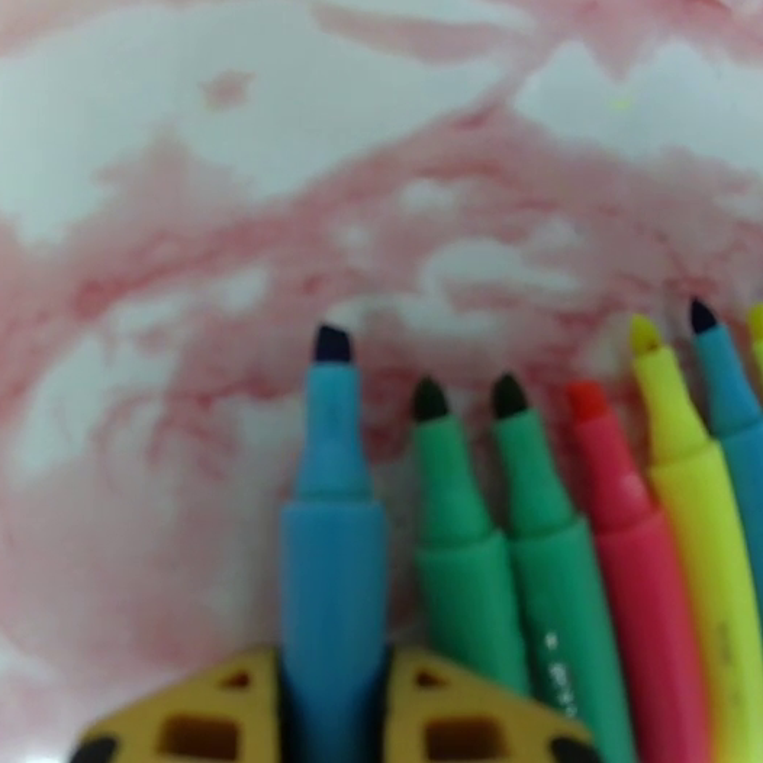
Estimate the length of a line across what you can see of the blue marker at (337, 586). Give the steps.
Physical size ≈ 1.5 cm
Edges: (280, 586), (386, 586)
Apparent size = 386 - 280 = 106 px
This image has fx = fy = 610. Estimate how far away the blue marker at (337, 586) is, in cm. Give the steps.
Depth = focal length × physical size / apparent size = 610 × 1.5 / 106 = 8.6 cm
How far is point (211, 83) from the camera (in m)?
0.109
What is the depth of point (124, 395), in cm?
10.2
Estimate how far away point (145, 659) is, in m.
0.097
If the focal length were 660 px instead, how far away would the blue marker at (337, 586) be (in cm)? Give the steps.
Depth = focal length × physical size / apparent size = 660 × 1.5 / 106 = 9.3 cm
